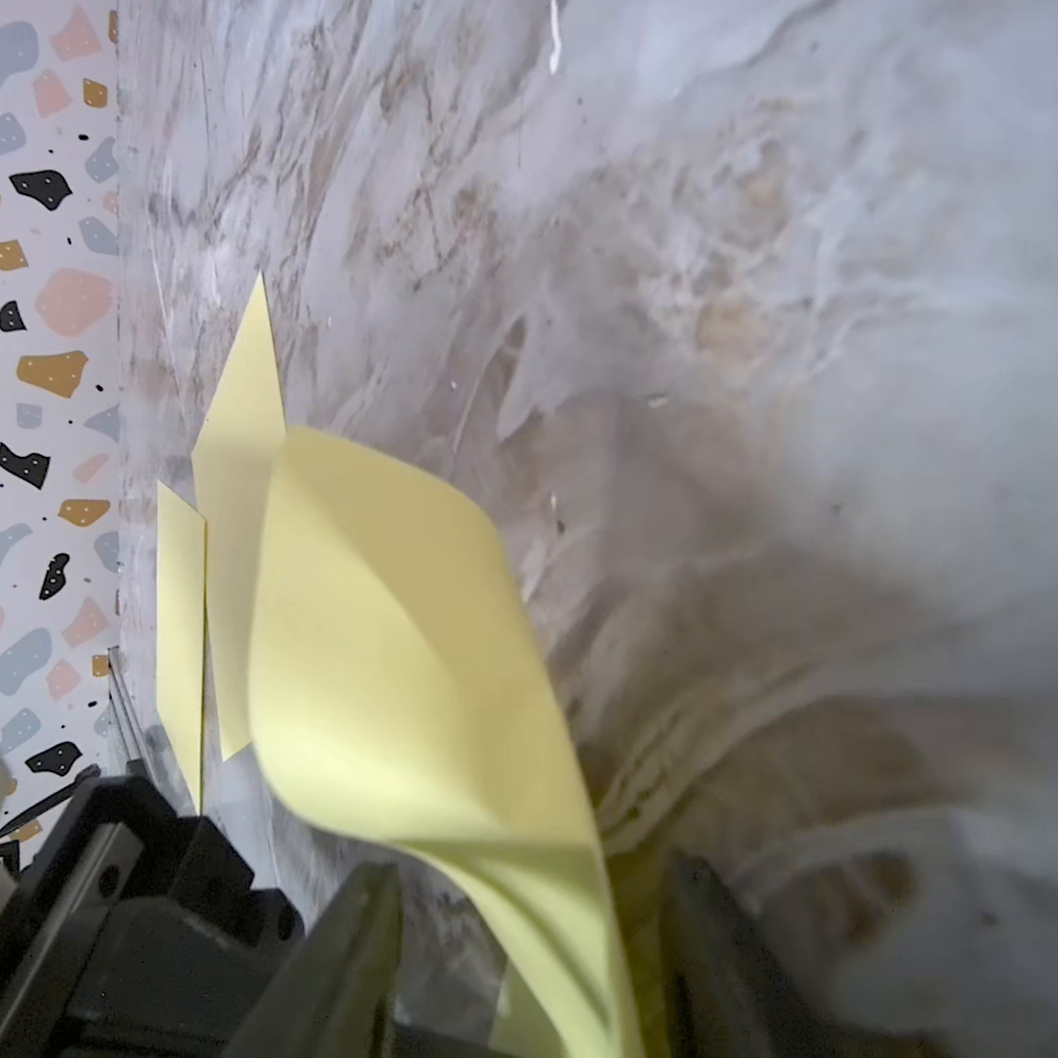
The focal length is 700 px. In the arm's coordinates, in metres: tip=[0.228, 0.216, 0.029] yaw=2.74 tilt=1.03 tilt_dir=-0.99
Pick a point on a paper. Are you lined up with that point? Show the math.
Paper: pixel (182, 528)
Where the gripper would land if lowered straight down: (550, 891)
Offset right in the picture ≈ -0.350 m
Offset up in the picture ≈ 0.043 m
Picture right, in the arm's axes = (cos(yaw), sin(yaw)) = (cos(2.74), sin(2.74)) = (-0.920, 0.391)
Picture up, in the arm's axes = (-sin(yaw), cos(yaw)) = (-0.391, -0.920)
Move = offset right × picture right + offset up × picture up = -0.350 × (-0.920, 0.391) + 0.043 × (-0.391, -0.920) = (0.305, -0.176) m
New position = tip + move = (0.228, 0.216) + (0.305, -0.176) = (0.533, 0.040) m
Length of the move = √(0.305² + (-0.176)²) = 0.352 m
Lined up (within 0.02 m)? 0.352 ≥ 0.02, so no
